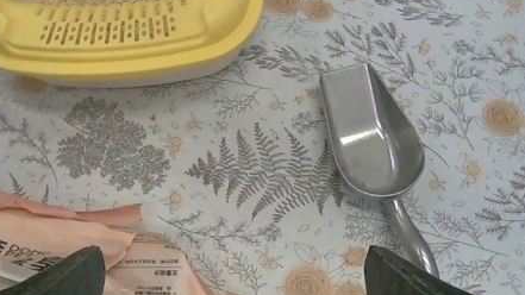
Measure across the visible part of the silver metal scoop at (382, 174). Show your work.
Real span ≈ 7.2 cm
Endpoints: (346, 183), (424, 164)
Apparent span = √((424 - 346)² + (183 - 164)²) = 80 px
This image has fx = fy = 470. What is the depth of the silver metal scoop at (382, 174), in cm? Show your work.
Depth = focal length × real span / apparent span = 470 × 7.2 / 80 = 42.3 cm
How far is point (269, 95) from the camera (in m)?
0.489
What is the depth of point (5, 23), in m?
0.405
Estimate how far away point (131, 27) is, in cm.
41.6
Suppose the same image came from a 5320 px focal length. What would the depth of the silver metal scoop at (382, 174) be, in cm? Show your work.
Depth = focal length × real span / apparent span = 5320 × 7.2 / 80 = 478.8 cm
